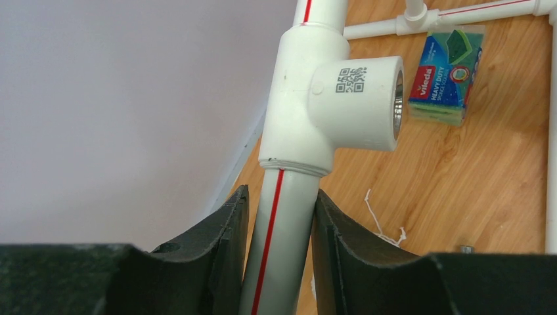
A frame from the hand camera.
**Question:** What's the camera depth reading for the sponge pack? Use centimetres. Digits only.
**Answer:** 40.4

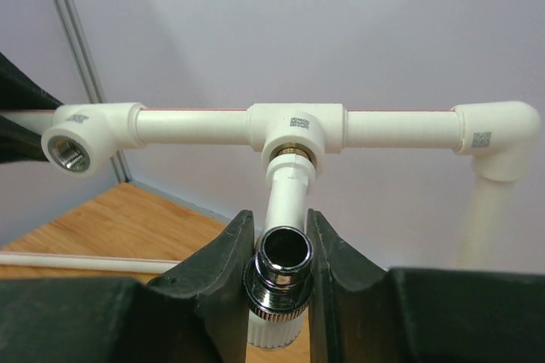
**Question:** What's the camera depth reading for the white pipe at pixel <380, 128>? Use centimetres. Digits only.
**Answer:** 19.6

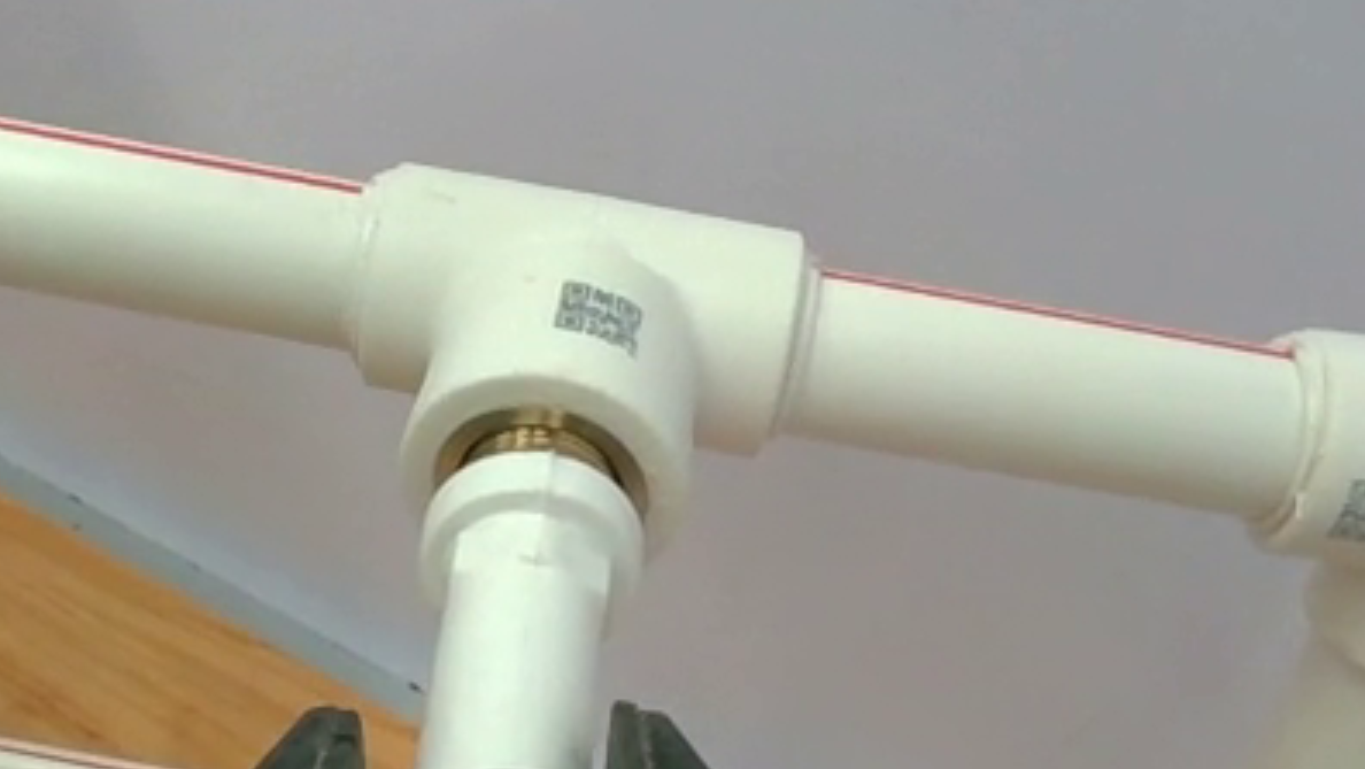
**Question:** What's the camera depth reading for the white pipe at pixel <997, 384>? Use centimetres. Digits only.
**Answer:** 20.5

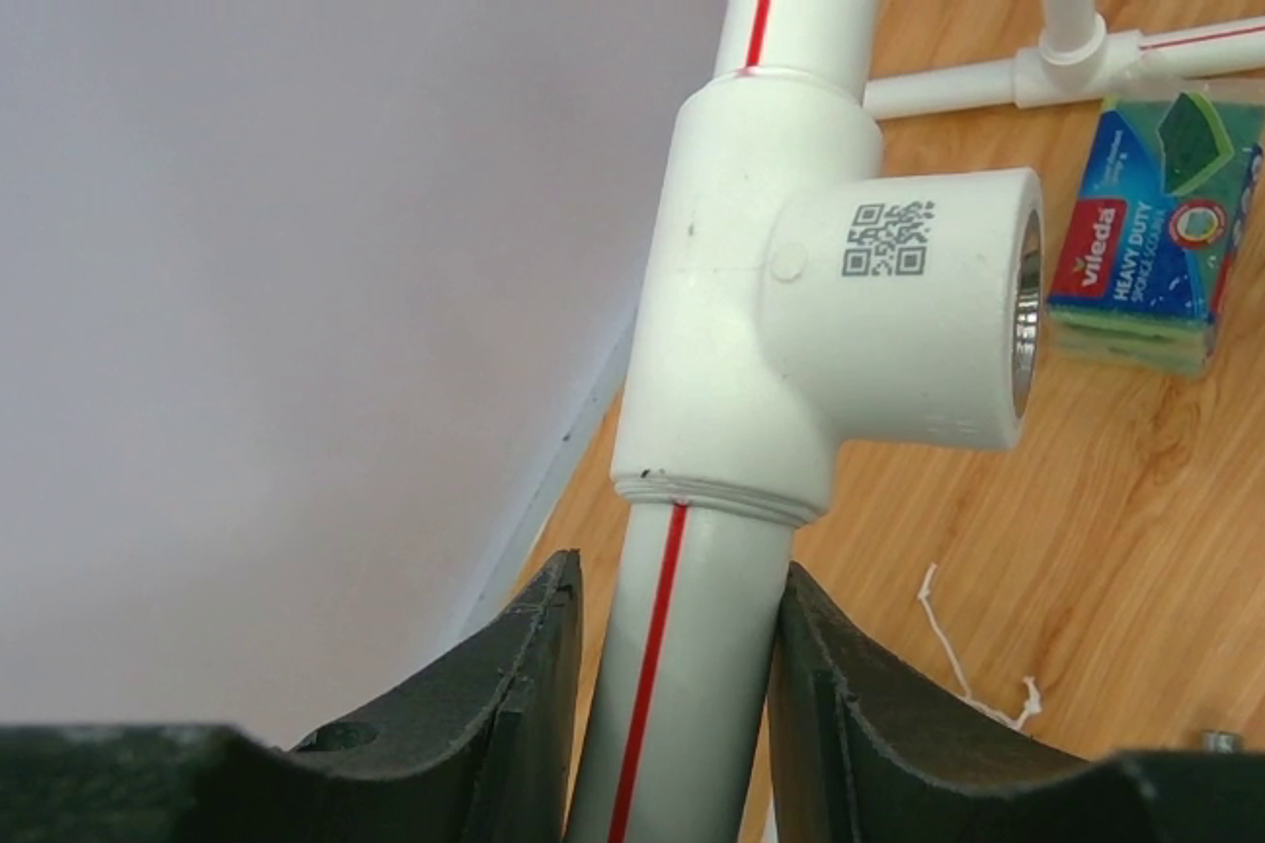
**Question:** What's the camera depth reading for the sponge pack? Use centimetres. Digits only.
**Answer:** 40.5

